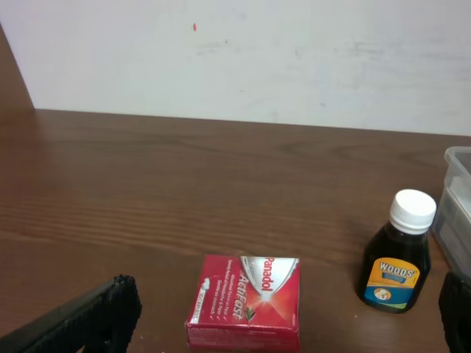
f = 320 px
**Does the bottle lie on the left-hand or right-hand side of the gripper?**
right

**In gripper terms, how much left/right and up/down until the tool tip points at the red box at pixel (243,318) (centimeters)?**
left by 2.8, down by 12.7

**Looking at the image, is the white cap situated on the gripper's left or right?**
right

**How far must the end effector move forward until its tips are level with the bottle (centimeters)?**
12.3

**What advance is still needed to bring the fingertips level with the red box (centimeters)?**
9.6

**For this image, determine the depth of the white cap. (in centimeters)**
22.9

